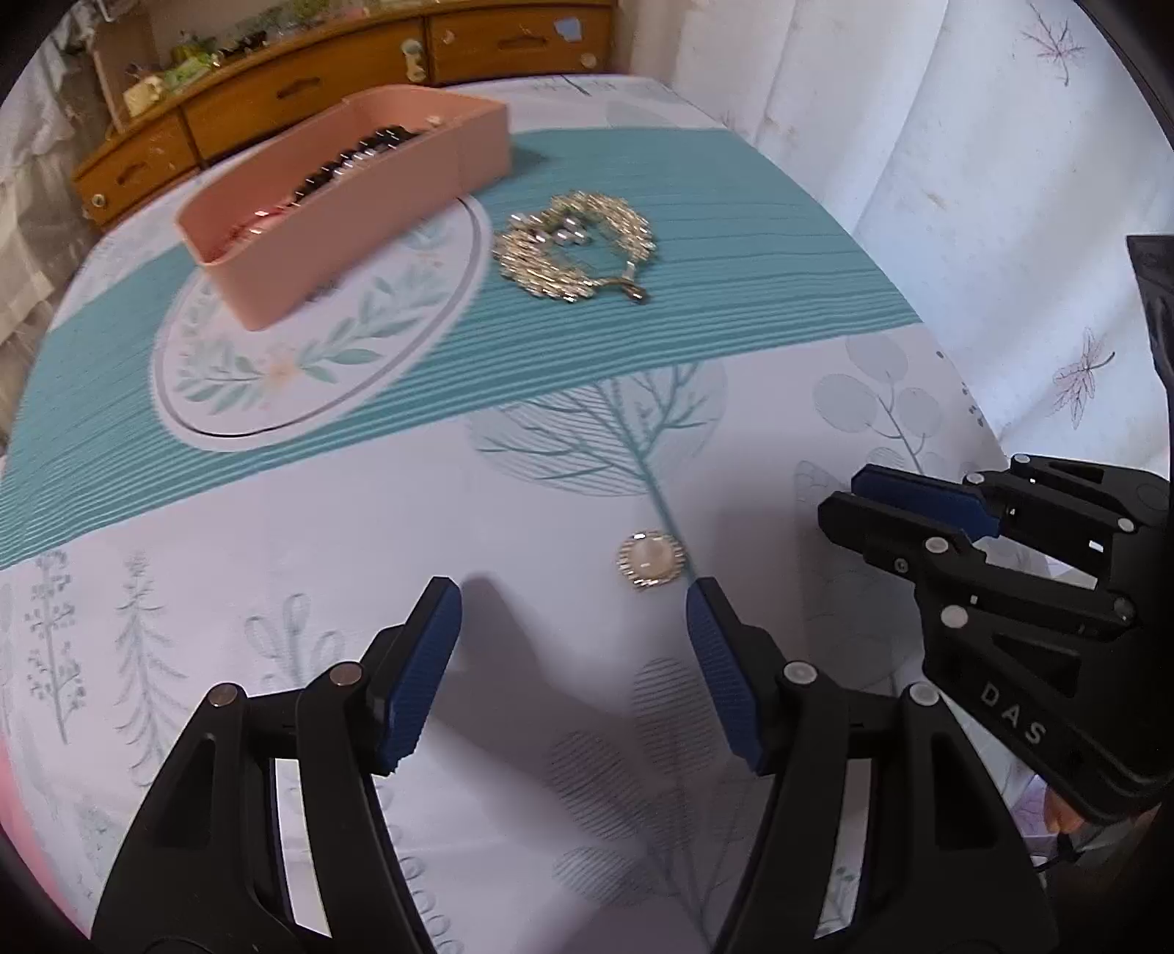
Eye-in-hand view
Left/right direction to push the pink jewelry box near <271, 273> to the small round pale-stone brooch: right.
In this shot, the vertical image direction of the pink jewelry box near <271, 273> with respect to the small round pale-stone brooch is up.
